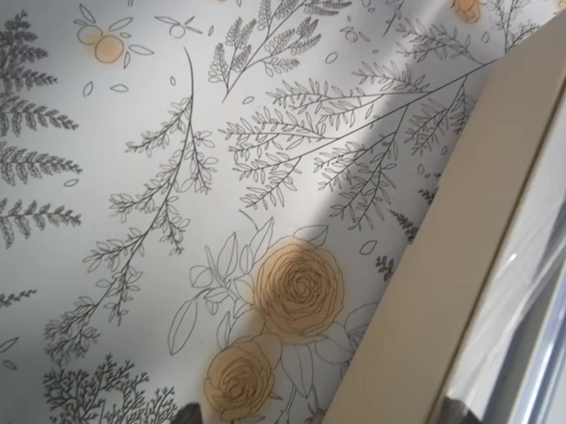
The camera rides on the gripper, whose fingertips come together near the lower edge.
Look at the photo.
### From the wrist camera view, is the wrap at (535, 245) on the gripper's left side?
no

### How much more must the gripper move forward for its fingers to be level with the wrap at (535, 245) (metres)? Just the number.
0.032

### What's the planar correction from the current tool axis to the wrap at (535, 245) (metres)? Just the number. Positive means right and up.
[0.064, 0.028]

